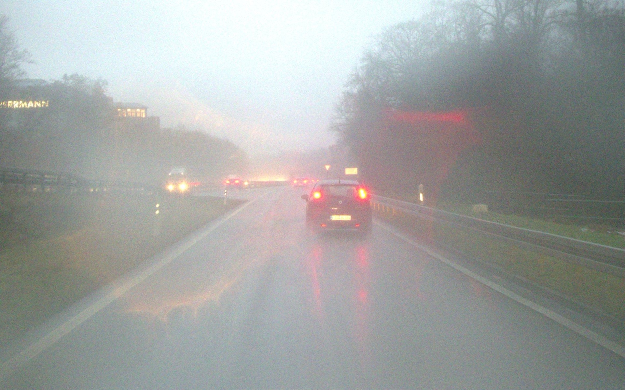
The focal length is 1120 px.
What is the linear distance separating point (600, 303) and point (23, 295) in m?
7.08

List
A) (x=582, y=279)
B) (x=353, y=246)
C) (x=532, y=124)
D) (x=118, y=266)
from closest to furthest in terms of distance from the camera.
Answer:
(x=582, y=279) → (x=118, y=266) → (x=353, y=246) → (x=532, y=124)

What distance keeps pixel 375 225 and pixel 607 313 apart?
15.2m

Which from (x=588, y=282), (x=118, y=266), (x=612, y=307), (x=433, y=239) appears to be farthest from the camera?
(x=433, y=239)

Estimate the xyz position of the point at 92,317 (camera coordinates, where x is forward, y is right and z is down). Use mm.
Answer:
(11855, -2319, 1333)

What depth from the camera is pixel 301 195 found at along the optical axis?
1076 inches

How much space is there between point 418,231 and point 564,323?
18.3m

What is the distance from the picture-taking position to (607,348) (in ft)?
33.6

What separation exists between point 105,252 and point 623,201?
69.5ft

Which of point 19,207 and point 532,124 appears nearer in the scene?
point 19,207

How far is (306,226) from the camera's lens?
2745 cm

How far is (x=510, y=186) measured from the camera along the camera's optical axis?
4377 centimetres

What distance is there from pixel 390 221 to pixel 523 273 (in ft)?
33.4

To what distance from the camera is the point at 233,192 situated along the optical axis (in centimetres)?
5718

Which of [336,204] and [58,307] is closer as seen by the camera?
[58,307]

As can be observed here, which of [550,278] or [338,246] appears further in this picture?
[338,246]

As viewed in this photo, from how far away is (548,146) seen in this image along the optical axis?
4312cm

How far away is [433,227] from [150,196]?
7.73m

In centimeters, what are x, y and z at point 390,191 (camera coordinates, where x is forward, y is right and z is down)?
(3010, 215, 0)

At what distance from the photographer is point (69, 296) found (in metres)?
14.4

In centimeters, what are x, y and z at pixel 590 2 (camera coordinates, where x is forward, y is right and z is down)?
(6557, 1647, -1105)

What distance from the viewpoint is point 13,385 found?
816 cm

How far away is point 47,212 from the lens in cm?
3284
